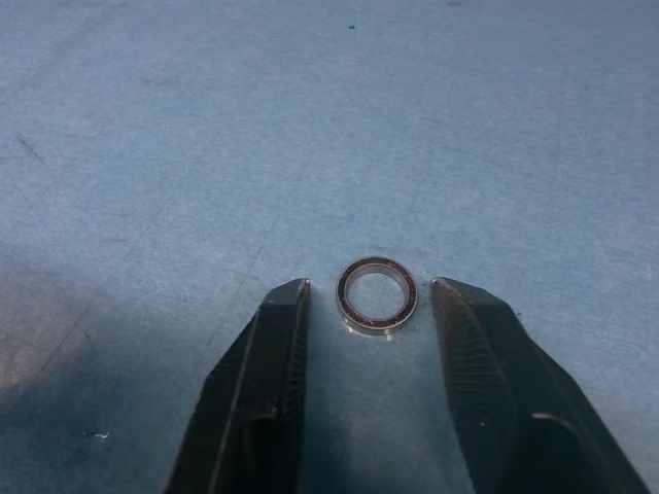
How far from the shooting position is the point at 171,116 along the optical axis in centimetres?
15.3

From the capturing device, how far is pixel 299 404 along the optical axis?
73 millimetres

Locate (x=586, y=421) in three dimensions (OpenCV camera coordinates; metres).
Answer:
(0.038, 0.026, 0.059)

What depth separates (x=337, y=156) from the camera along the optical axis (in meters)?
0.136

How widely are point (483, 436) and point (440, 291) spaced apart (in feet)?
0.101

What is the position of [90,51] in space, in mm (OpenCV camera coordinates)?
(-107, -89, 182)

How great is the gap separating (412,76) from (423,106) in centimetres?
1.9

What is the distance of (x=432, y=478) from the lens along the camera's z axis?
82mm

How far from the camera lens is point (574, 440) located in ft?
0.189

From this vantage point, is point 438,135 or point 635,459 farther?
point 438,135

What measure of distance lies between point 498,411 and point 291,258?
0.216ft

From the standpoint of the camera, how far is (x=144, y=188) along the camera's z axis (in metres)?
0.132

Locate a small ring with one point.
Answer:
(377,296)

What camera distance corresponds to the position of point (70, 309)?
0.108 m

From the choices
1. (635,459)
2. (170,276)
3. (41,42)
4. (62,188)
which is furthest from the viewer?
(41,42)

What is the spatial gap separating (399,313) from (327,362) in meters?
0.021

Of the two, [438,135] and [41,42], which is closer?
[438,135]

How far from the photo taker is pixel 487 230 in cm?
11.8
